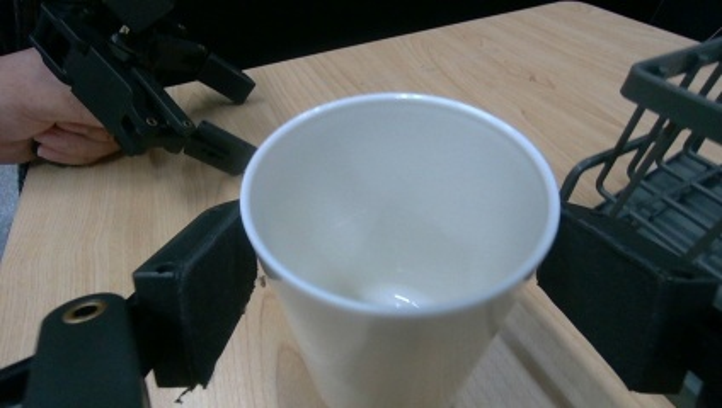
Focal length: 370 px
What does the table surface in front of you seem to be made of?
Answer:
It seems to be made of light-coloured wood or a wood-look laminate.
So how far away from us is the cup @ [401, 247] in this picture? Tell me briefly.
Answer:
Looks like 5.6 inches.
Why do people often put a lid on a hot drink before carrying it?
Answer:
A lid helps prevent spills and keeps the drink warm for longer.
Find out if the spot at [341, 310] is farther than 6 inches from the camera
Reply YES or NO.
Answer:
NO
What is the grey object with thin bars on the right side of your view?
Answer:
It is a grey wire-style basket or rack.
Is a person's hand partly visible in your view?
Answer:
Yes, part of a person's hand can be seen at the left.
